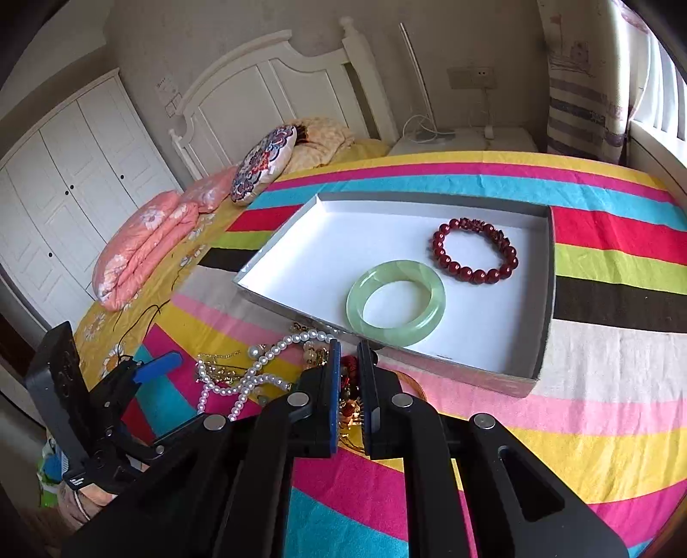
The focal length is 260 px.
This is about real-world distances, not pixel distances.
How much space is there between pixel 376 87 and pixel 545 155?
77.6cm

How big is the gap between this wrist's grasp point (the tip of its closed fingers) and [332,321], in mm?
98

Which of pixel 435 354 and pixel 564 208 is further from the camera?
pixel 564 208

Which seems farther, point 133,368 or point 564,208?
point 564,208

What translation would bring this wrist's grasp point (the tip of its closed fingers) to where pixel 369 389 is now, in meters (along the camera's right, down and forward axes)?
(0.007, -0.001, -0.045)

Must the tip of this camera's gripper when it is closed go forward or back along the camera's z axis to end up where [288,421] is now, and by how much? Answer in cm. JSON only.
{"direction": "back", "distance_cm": 6.1}

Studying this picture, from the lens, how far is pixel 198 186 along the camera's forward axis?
57.02 inches

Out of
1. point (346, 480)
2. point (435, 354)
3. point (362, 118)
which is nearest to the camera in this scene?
point (346, 480)

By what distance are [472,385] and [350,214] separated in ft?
0.826

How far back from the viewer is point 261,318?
0.266 meters

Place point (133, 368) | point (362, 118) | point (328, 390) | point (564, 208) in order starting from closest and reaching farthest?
point (328, 390) → point (133, 368) → point (564, 208) → point (362, 118)

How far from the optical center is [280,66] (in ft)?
2.753

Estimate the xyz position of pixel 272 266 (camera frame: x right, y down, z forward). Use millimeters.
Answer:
(-86, -21, 306)

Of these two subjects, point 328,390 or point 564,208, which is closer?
point 328,390

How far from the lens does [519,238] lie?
0.679ft

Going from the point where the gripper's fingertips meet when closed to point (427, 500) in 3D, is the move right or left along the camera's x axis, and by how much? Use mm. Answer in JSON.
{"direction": "right", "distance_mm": 16}

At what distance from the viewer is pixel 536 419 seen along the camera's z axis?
0.379 ft

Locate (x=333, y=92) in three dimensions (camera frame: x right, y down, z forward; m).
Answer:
(-0.048, -0.789, 0.886)

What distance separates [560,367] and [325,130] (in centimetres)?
109.2

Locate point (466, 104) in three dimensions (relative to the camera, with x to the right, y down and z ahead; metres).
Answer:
(0.449, -0.671, 0.744)

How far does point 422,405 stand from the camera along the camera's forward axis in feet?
0.245

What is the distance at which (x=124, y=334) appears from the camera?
711mm

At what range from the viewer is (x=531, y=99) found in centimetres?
59.2

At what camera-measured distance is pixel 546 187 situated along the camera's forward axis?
0.799 ft

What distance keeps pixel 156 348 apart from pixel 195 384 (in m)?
0.140

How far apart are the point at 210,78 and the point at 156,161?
1148 millimetres

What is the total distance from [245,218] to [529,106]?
1012mm
